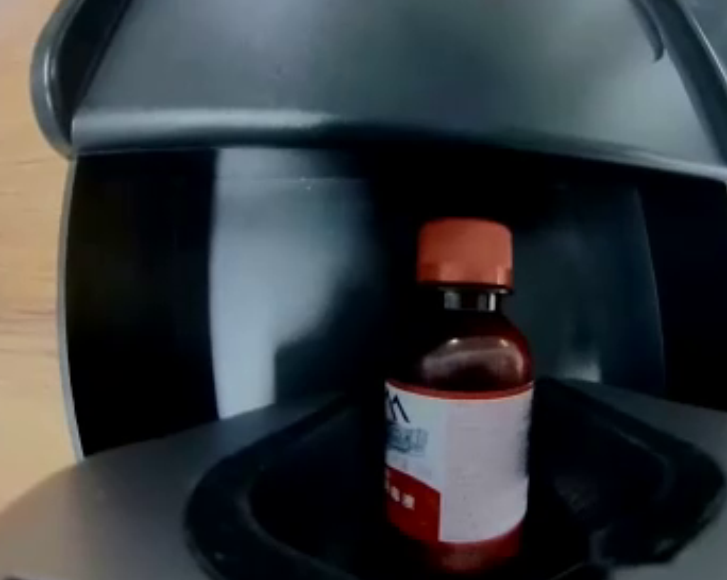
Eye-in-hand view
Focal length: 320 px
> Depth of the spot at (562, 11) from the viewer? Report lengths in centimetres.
7.2 cm.
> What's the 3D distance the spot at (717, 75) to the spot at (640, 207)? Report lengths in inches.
3.5 in.
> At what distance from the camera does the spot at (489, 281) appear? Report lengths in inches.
3.0 in.
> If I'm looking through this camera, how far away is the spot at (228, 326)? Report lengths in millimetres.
112 mm.
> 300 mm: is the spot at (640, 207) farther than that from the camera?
No.
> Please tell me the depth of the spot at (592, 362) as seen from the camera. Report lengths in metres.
0.134 m.
